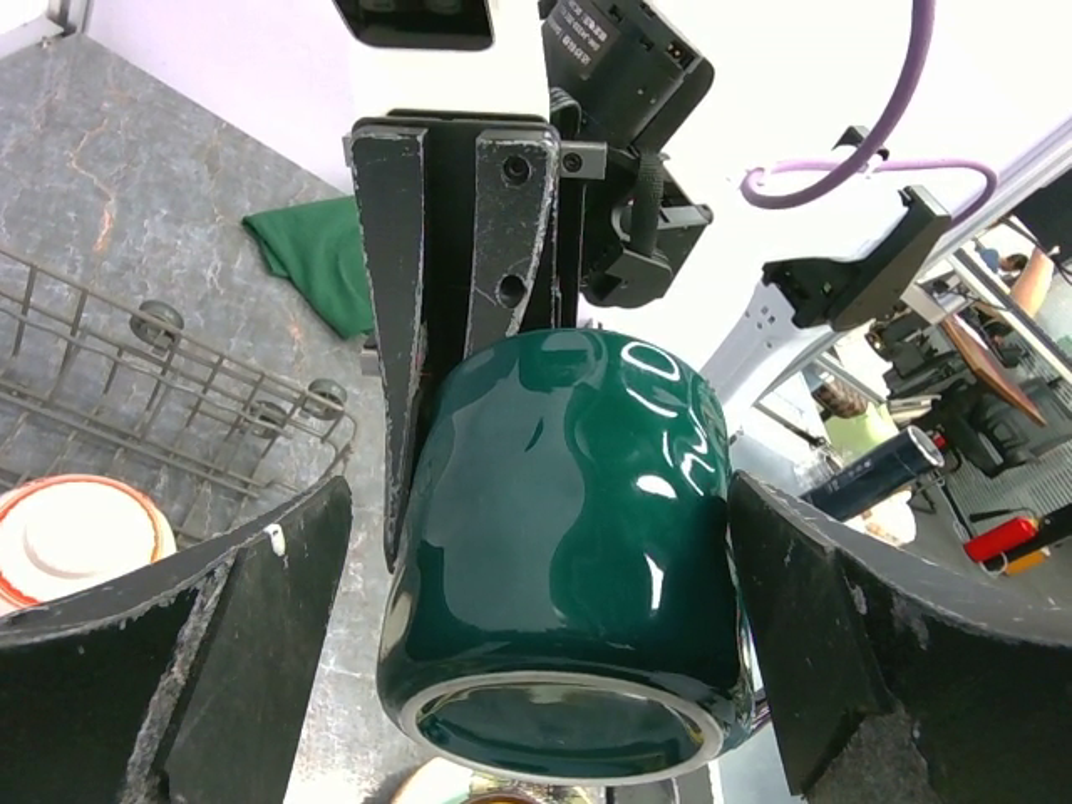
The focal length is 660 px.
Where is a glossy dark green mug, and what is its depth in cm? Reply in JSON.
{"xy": [563, 644], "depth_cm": 11.6}
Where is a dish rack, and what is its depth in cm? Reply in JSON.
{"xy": [113, 392], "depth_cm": 47.7}
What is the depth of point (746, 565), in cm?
13.3
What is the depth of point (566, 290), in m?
0.22
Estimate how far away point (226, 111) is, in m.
0.79
